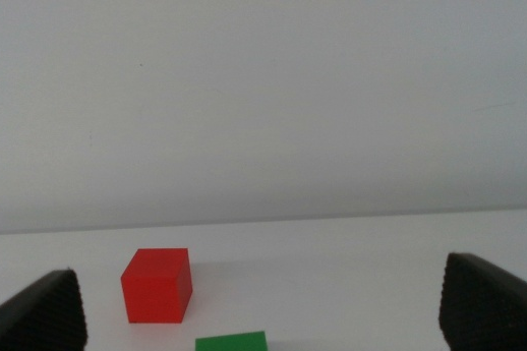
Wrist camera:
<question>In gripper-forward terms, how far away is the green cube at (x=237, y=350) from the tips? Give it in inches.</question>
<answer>about 5.8 in</answer>
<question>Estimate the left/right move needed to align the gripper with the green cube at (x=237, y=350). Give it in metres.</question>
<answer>left: 0.012 m</answer>
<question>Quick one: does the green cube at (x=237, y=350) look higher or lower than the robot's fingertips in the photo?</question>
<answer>lower</answer>
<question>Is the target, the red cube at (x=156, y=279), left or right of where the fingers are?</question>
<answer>left</answer>
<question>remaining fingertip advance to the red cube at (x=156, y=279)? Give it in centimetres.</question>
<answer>about 24.0 cm</answer>
